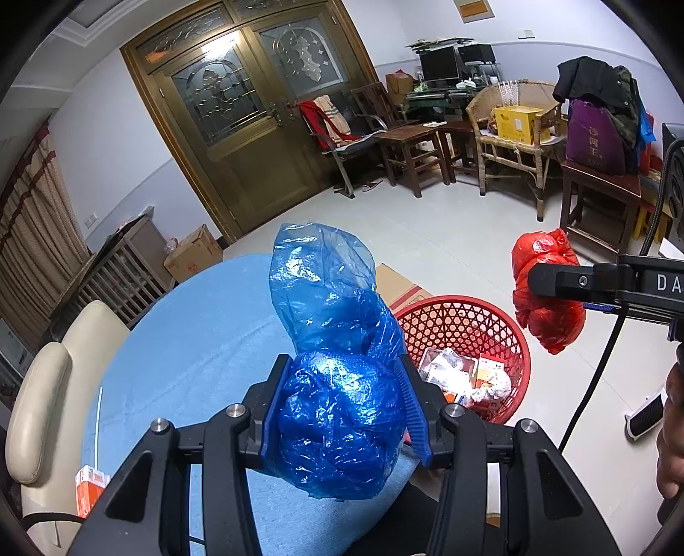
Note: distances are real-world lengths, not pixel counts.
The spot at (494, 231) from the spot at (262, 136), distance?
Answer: 221.0 centimetres
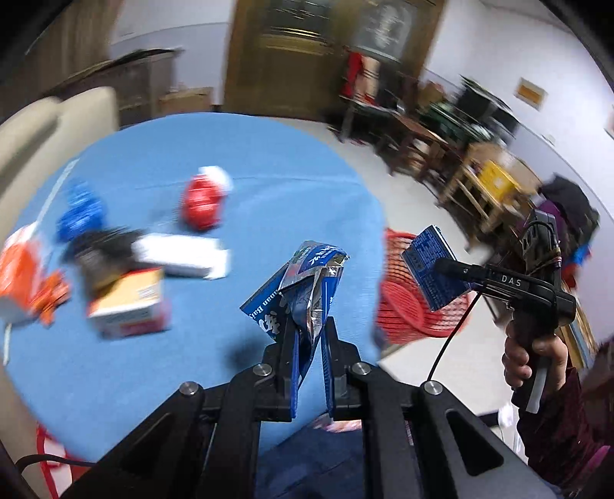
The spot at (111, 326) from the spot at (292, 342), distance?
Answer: 20.3 centimetres
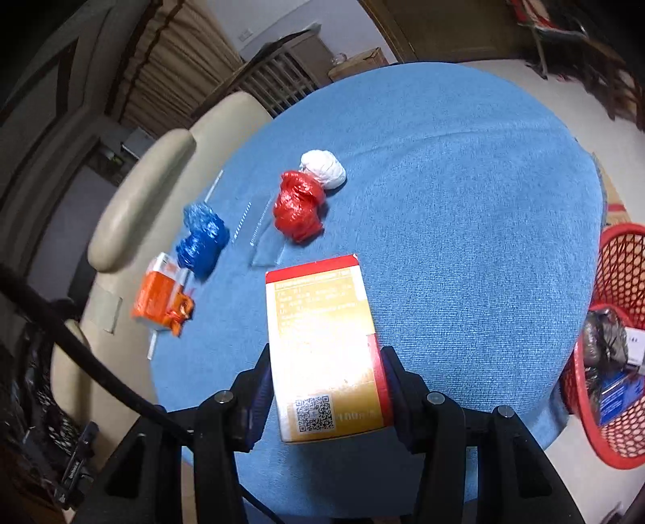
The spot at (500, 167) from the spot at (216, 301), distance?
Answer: 37.1 centimetres
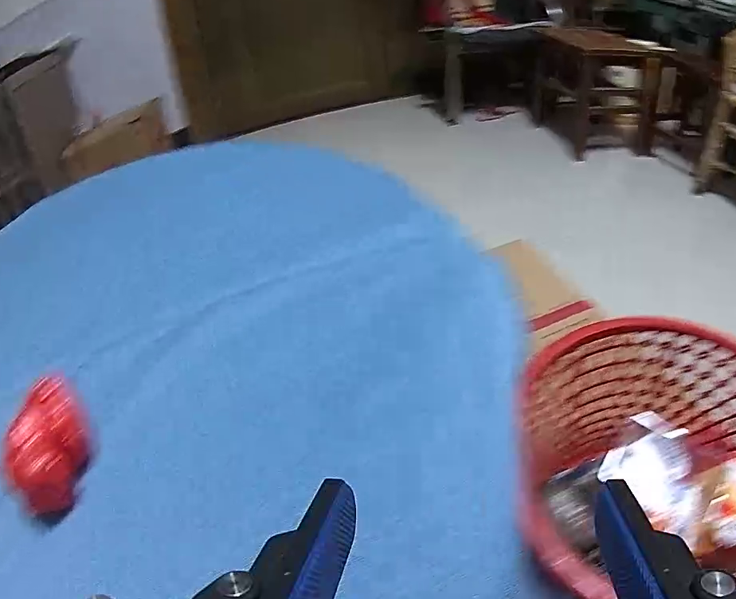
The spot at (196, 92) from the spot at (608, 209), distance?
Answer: 207.4 centimetres
